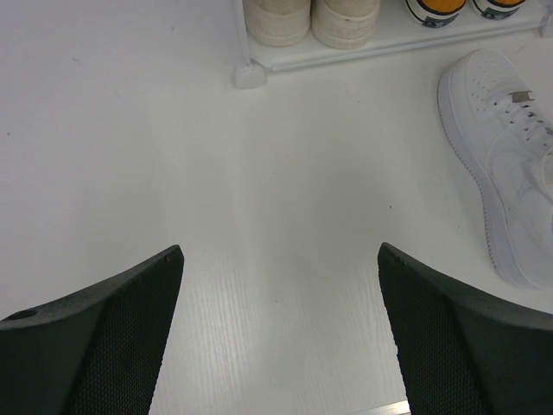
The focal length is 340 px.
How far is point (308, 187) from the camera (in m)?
0.398
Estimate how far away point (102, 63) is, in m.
0.428
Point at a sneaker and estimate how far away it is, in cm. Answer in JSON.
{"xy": [433, 19], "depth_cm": 40.9}
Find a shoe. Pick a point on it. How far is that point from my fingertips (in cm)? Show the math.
Where the fingertips would meet: pixel (277, 251), depth ≈ 14.9 cm
Shoe: pixel (342, 22), depth ≈ 38.3 cm
Ahead = object depth - fingertip depth = 38.3 - 14.9 = 23.4 cm
Right of the fingertips ≈ 7.2 cm
Down from the fingertips ≈ -23.2 cm
Distance = sqrt(ahead^2 + right^2 + down^2) = sqrt(23.4^2 + 7.2^2 + (-23.2)^2) = 33.7 cm
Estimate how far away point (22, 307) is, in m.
0.367
